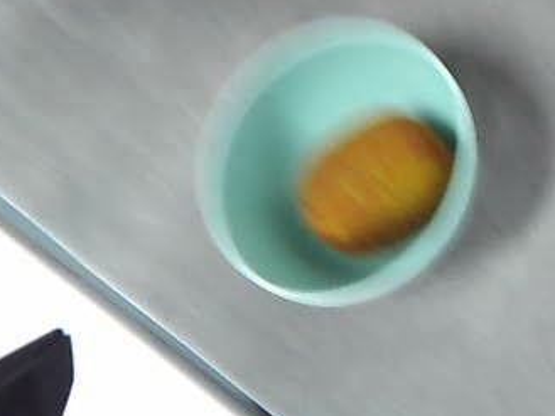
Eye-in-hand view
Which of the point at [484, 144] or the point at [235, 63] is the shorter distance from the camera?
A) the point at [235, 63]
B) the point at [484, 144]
B
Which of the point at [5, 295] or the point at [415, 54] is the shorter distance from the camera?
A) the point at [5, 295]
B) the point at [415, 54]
B
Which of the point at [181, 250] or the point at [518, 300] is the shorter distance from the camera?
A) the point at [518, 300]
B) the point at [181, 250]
A
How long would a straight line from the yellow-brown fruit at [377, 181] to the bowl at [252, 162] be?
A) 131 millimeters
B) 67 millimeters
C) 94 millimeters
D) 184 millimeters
B
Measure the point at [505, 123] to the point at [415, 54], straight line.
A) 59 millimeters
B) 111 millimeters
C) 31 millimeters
A
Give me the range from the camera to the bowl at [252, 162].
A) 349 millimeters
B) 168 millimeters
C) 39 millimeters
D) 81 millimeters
A
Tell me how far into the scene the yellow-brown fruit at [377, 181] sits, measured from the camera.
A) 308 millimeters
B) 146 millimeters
A
